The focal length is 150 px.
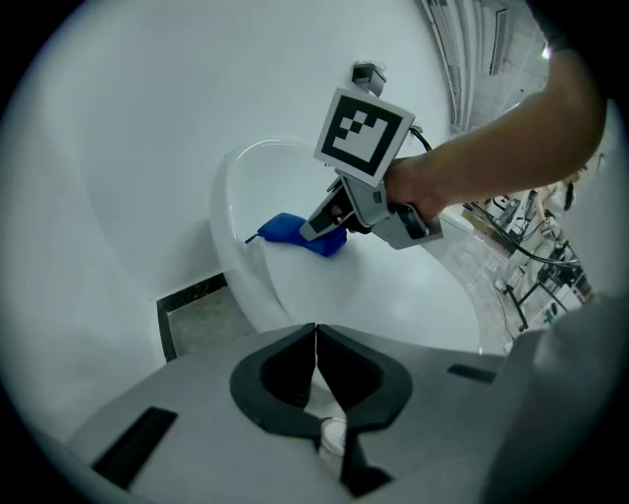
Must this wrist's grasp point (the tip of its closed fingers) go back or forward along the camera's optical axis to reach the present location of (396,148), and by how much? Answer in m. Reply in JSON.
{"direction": "back", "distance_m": 0.023}

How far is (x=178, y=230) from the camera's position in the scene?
41.0cm

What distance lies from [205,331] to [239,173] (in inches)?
24.12

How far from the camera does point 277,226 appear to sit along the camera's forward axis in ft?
0.76

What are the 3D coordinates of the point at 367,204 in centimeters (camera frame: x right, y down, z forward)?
(4.8, -4.3, 12.4)

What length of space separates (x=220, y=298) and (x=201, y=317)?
0.394 ft

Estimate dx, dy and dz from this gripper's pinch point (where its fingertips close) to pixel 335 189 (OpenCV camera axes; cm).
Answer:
(1.5, -11.7, 3.2)

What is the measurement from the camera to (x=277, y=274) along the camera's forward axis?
0.698ft

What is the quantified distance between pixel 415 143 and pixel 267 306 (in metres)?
2.15

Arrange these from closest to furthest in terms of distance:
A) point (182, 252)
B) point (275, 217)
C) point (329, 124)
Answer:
point (329, 124) → point (275, 217) → point (182, 252)

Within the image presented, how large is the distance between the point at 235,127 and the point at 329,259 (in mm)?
514

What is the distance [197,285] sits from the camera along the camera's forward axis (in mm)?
552

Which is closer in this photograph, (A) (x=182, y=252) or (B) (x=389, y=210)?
(B) (x=389, y=210)

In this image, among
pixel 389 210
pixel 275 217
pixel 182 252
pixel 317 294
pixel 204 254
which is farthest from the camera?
pixel 204 254

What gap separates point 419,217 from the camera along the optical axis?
5.15 inches

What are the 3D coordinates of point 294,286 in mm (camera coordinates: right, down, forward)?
(-26, 48, 203)

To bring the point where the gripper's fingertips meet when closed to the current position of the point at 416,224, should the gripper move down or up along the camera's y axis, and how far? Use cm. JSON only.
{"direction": "up", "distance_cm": 8.2}

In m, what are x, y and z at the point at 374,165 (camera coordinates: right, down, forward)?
(0.048, -0.067, 0.101)

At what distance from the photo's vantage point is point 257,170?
248mm

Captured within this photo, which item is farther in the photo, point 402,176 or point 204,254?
point 204,254

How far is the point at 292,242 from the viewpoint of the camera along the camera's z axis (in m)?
0.23

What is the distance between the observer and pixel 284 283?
20.5 centimetres

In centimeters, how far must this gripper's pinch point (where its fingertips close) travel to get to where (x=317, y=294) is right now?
9.0

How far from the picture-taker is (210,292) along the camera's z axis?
617 millimetres

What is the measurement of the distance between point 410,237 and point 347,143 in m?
0.11

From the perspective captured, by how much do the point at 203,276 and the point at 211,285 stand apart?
7.0 cm

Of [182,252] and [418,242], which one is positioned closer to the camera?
[418,242]
